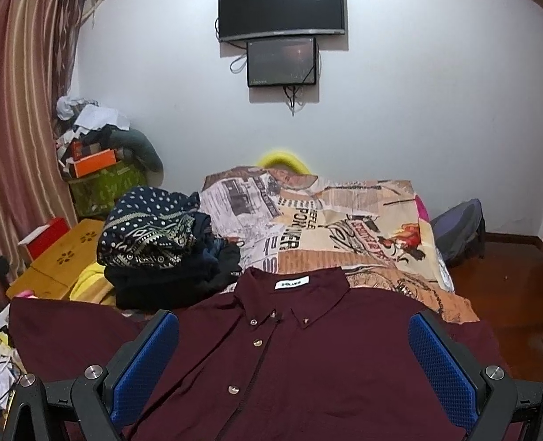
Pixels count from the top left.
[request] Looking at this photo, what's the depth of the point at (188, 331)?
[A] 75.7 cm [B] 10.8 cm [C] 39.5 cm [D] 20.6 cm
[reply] [C] 39.5 cm
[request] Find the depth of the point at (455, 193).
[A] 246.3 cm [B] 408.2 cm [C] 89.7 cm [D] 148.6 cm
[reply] [D] 148.6 cm
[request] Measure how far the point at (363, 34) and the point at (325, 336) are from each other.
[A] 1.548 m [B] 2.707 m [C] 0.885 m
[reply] [A] 1.548 m
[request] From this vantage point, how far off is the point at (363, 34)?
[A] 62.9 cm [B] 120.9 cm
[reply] [B] 120.9 cm
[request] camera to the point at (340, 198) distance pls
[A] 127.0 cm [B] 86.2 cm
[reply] [B] 86.2 cm
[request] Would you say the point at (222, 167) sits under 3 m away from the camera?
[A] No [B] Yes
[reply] [B] Yes
